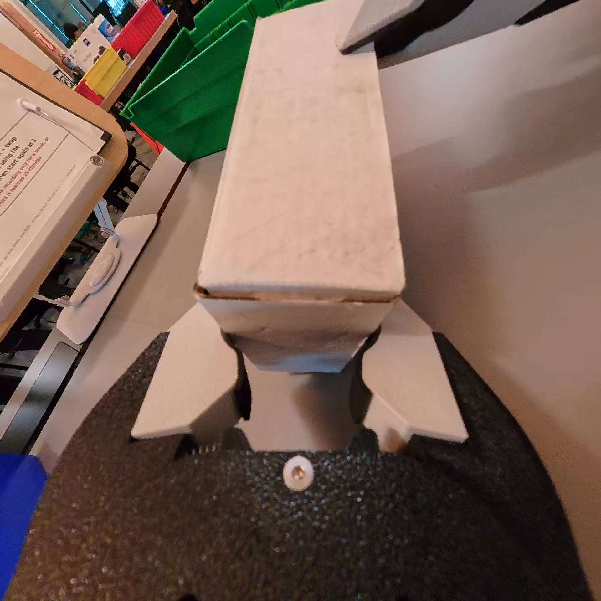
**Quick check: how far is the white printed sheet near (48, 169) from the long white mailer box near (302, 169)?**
372 millimeters

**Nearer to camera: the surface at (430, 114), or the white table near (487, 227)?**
the white table near (487, 227)

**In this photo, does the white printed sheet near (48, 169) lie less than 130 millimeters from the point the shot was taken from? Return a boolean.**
false

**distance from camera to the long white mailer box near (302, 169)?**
75 millimeters

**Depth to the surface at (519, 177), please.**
149 millimeters

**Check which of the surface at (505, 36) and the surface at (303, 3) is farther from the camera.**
the surface at (303, 3)

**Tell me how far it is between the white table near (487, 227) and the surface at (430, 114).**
124 millimeters

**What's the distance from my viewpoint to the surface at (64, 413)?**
302 millimeters

